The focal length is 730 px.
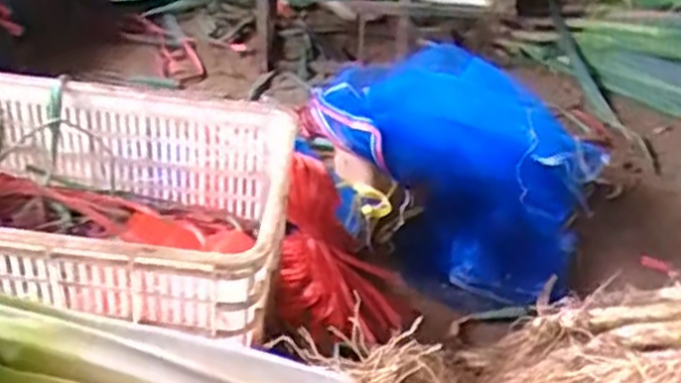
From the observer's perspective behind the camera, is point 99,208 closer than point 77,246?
No

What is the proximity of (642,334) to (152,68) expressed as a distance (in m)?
1.298

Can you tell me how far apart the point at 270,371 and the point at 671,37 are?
1575 millimetres

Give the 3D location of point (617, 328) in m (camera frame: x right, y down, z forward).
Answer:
(0.299, 0.148, 0.784)

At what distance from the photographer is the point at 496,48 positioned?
185.6 centimetres

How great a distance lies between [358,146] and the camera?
1.128 meters

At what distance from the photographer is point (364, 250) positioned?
1.181 meters

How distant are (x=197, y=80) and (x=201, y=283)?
0.949 metres

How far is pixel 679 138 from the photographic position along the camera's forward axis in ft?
5.213

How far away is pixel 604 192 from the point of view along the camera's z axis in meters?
1.409

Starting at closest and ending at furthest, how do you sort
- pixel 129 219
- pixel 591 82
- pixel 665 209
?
pixel 129 219 → pixel 665 209 → pixel 591 82

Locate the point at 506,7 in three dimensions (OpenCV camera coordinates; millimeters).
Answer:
(376, -416, 1646)

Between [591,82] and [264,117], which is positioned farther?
[591,82]

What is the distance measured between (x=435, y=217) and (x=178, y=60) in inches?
32.87

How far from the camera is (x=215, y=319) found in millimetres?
753

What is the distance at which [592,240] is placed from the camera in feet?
4.165

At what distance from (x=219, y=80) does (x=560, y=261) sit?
2.811 feet

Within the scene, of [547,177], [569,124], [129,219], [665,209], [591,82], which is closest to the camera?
[129,219]

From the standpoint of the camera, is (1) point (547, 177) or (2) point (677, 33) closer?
(1) point (547, 177)

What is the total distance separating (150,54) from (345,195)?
2.532 ft

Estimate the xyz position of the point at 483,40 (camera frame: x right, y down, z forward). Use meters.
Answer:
(0.362, -0.382, 1.840)

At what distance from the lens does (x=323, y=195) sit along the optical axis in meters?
1.020

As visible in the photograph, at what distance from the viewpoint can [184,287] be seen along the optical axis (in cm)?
73.3
